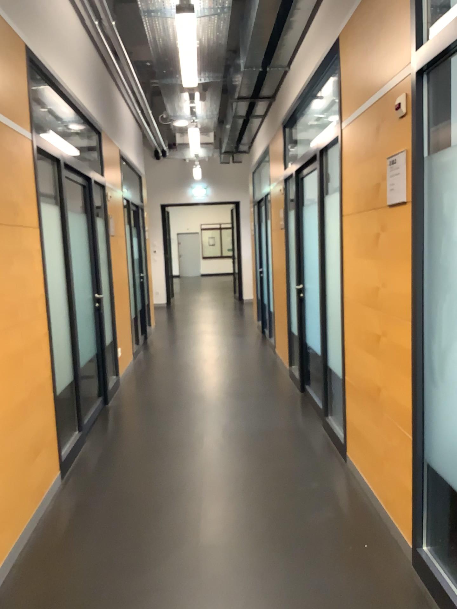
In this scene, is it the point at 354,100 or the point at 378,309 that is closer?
the point at 378,309

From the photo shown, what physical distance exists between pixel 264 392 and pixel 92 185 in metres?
2.47

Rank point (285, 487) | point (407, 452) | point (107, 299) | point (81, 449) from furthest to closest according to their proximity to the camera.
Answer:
point (107, 299)
point (81, 449)
point (285, 487)
point (407, 452)

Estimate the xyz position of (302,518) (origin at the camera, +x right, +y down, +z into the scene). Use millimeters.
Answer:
(375, 1113, 2639)

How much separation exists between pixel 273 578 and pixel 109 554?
0.78 meters

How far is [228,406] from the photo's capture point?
4.48m

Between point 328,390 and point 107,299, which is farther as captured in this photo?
point 107,299

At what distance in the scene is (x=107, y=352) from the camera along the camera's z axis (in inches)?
194

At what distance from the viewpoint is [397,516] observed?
2.37 metres

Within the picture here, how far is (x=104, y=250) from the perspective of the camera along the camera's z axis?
492cm

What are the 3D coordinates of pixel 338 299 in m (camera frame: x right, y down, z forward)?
(0.70, -0.02, 3.33)

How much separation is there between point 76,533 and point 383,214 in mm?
2176

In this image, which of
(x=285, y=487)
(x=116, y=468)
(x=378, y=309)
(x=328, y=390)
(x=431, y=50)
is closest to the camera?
(x=431, y=50)

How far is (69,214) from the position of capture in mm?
3920

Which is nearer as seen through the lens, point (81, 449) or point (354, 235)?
point (354, 235)

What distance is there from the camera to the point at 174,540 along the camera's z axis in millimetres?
2496

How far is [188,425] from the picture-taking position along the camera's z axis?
4051mm

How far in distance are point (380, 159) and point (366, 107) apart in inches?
13.8

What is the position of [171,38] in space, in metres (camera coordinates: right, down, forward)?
(-0.51, -2.34, 4.52)

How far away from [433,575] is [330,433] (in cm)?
159

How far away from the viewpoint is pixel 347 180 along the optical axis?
293 centimetres

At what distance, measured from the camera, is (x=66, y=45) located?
3.63 metres

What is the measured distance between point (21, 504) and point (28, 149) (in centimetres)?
178
